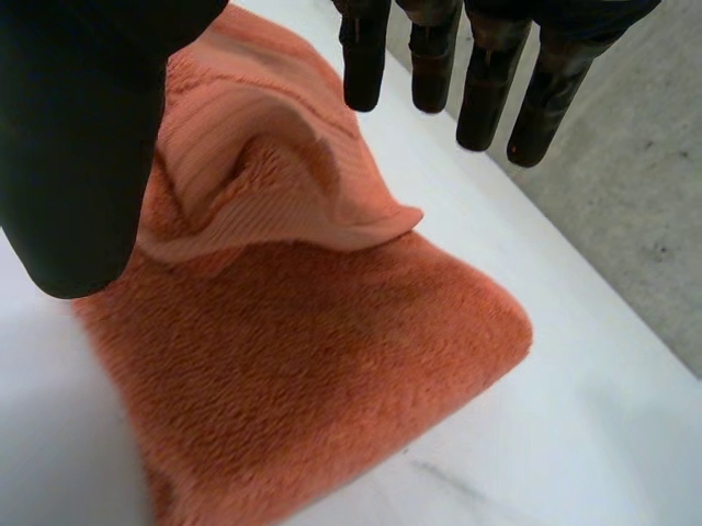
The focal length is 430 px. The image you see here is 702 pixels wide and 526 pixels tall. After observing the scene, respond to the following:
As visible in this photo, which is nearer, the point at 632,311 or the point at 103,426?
the point at 103,426

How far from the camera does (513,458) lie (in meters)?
0.228

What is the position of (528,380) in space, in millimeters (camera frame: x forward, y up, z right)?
(289, -82, 122)

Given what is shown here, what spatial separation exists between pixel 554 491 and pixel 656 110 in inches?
20.48

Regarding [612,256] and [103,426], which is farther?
[612,256]

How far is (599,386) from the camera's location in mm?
349

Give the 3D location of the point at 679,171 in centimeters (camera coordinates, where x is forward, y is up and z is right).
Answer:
(53.0, 10.9, 41.2)

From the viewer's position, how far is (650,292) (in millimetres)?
562

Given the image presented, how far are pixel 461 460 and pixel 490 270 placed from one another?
0.204 metres

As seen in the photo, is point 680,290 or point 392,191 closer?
point 392,191

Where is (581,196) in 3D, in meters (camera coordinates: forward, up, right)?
(0.604, 0.088, 0.330)

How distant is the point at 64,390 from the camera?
0.132 m

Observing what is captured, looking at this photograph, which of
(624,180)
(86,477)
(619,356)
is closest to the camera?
(86,477)

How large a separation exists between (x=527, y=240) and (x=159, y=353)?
1.459 ft

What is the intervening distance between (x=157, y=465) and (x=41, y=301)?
0.069 m

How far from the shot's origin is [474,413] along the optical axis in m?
0.233

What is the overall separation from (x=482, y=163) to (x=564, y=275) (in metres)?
0.206

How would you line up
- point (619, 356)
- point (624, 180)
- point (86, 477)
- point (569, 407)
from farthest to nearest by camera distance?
1. point (624, 180)
2. point (619, 356)
3. point (569, 407)
4. point (86, 477)

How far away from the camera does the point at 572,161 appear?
23.88 inches

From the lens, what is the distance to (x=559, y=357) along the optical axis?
0.341m

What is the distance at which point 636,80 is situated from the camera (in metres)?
0.549

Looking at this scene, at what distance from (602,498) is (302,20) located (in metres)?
0.601

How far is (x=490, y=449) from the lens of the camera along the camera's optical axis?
0.222 meters
